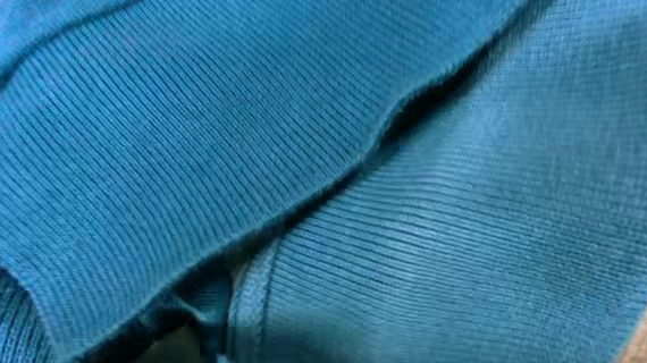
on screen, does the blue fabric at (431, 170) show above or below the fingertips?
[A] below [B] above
[B]

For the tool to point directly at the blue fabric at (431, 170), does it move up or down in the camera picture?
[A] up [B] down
[A]

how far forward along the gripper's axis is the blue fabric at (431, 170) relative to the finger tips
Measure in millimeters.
15 millimeters

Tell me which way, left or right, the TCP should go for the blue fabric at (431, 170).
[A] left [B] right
[B]

